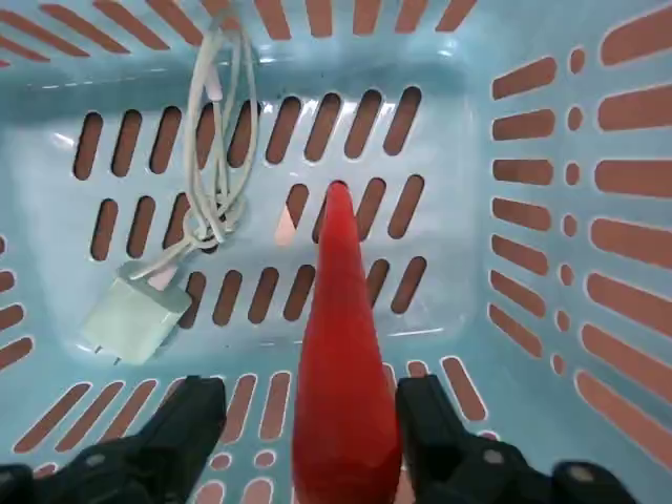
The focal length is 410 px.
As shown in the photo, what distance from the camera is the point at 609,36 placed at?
122mm

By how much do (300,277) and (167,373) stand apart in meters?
0.10

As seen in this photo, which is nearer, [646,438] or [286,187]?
[646,438]

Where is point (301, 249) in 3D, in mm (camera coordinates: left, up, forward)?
(22, 4, 237)

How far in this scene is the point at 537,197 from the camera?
0.562 feet

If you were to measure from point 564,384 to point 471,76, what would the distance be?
0.505ft

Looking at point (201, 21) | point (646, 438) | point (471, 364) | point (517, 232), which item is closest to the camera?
point (646, 438)

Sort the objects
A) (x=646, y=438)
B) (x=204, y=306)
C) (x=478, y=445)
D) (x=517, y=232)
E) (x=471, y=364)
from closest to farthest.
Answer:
1. (x=478, y=445)
2. (x=646, y=438)
3. (x=517, y=232)
4. (x=471, y=364)
5. (x=204, y=306)

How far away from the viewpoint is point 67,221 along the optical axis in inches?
9.06

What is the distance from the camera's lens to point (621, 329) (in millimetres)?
131

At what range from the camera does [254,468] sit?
171 millimetres

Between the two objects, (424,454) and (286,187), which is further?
(286,187)

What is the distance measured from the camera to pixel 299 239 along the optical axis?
0.24 m

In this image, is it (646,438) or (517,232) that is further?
(517,232)

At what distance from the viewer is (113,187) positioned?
227 mm

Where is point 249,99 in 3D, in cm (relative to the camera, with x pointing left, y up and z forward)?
(4.8, 8.4, 21.6)

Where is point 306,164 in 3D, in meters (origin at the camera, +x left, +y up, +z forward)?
(0.018, 0.051, 0.226)

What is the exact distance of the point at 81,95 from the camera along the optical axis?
8.48 inches

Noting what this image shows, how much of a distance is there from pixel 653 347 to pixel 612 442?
1.62 inches

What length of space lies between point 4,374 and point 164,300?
3.42 inches

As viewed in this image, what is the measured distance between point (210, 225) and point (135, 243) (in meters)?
0.06

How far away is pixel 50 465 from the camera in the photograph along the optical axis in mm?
178

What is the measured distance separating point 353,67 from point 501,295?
14.3 centimetres
